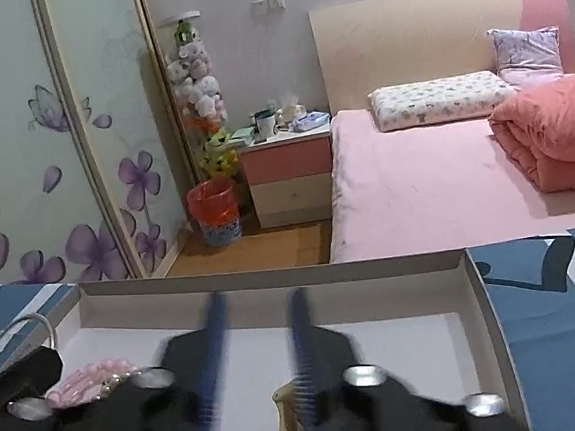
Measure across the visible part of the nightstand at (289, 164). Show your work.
Actual size ≈ 46.3 cm
Endpoints: (283, 132), (302, 222)
Apparent size = √((302 - 283)² + (222 - 132)²) = 92 px
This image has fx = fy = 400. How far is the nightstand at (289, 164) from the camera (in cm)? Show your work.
Distance = focal length × actual size / apparent size = 400 × 46.3 / 92 = 201.3 cm
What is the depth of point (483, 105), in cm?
144.2
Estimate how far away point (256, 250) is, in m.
1.912
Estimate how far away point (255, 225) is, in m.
2.140
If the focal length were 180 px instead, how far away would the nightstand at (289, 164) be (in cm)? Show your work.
Distance = focal length × actual size / apparent size = 180 × 46.3 / 92 = 90.6 cm
